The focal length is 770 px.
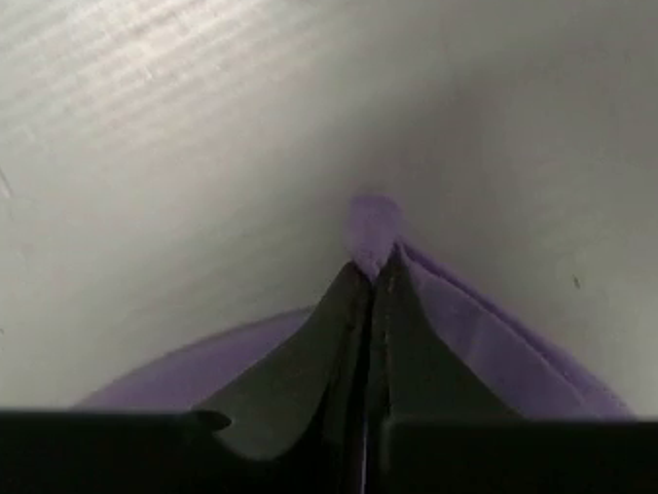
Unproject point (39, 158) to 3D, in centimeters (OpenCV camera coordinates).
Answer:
(-5.4, -1.7, 14.8)

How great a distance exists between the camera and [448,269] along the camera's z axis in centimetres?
15.2

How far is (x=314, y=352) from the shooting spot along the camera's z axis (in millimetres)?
99

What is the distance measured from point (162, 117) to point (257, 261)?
33mm

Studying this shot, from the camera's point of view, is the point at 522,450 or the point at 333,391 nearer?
the point at 522,450

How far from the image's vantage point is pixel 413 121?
143 millimetres

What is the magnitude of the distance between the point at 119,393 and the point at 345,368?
8.2cm

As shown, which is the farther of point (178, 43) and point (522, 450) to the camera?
point (178, 43)

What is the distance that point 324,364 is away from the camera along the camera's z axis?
9.6 cm

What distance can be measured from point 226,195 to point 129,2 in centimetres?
3.9

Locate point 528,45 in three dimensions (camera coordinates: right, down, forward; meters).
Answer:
(0.037, -0.038, 0.137)

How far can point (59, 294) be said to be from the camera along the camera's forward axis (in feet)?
0.514

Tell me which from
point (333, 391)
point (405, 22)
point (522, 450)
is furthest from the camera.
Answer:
point (405, 22)

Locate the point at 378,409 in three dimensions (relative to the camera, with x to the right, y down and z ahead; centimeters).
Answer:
(0.5, 1.7, 8.3)

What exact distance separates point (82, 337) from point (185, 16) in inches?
2.65

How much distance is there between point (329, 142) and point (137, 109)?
3.6 cm

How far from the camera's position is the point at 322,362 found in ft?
0.313

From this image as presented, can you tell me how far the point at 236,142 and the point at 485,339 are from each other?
0.209 ft

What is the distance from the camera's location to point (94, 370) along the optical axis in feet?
0.531

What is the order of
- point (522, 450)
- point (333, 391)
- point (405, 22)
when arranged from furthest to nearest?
point (405, 22)
point (333, 391)
point (522, 450)

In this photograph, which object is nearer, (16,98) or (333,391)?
(333,391)

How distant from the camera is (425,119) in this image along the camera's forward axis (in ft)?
0.468

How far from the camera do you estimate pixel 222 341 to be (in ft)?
0.520
